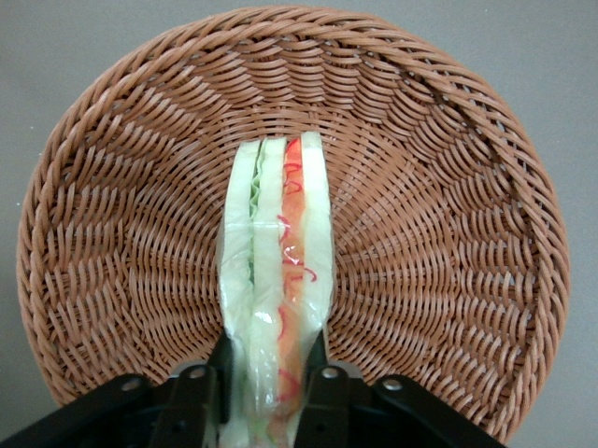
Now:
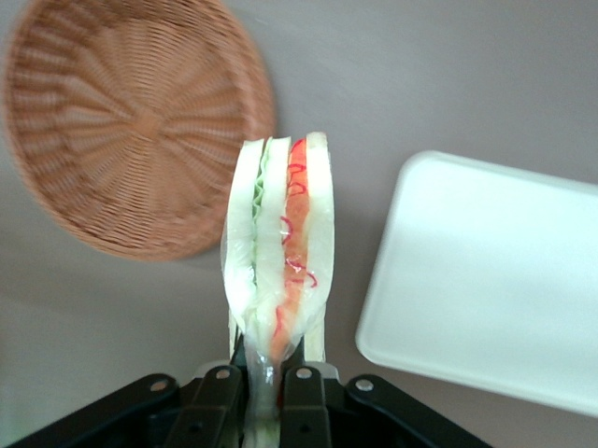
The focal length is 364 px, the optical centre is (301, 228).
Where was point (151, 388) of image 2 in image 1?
on the gripper
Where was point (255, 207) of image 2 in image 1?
moved
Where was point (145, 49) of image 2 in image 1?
[342, 167]
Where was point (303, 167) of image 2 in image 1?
moved
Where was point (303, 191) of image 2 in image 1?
moved
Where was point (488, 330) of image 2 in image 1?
out of view
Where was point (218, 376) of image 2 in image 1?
on the gripper
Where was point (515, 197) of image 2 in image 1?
out of view
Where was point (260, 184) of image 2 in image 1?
moved
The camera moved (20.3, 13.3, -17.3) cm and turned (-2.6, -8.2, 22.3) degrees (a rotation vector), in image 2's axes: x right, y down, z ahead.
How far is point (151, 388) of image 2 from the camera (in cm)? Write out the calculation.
Same point in image 1: it moves with the camera, so can't triangulate
Estimated depth ≈ 10.6 cm
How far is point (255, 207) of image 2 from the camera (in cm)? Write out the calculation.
Same point in image 1: it moved, so can't triangulate
Estimated depth ≈ 16.3 cm
